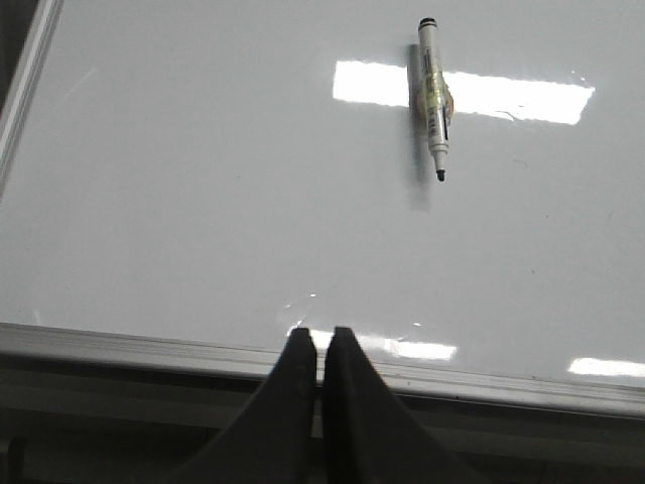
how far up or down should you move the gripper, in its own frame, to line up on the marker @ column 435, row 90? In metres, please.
You'd move 0.033 metres up.

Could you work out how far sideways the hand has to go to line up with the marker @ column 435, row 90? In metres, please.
Just about 0.089 metres right.

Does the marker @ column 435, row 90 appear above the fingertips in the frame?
Yes.

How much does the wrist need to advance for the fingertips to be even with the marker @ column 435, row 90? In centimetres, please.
Around 28.6 centimetres to go.

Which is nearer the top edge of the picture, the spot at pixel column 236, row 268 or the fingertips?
The spot at pixel column 236, row 268 is closer to the top edge than the fingertips.

